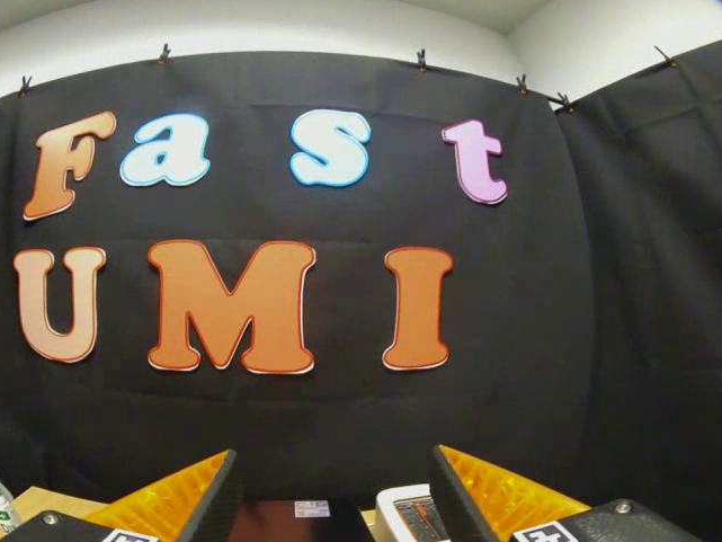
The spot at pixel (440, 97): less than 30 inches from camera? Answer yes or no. No
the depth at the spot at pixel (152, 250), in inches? ~27.3 inches
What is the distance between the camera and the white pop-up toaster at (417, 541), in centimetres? ~34.8 centimetres
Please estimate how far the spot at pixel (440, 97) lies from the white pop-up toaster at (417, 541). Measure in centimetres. ~115.3 centimetres
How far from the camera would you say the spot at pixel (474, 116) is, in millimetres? ~957 millimetres
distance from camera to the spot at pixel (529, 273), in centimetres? ~87.2 centimetres
